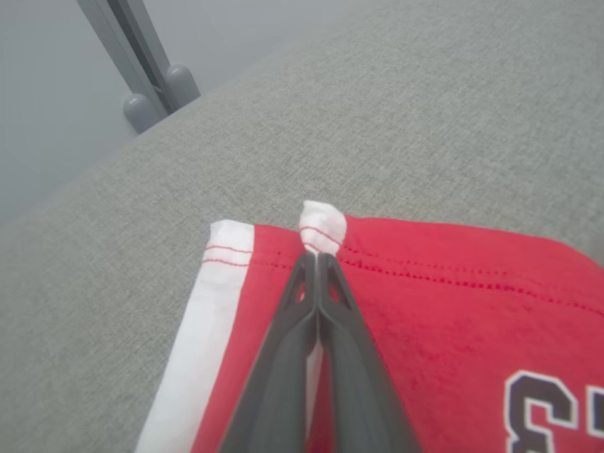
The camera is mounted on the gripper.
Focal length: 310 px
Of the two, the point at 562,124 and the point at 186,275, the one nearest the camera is the point at 186,275.
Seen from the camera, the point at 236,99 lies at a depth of 19.4 cm.
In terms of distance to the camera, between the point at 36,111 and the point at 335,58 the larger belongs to the point at 36,111.
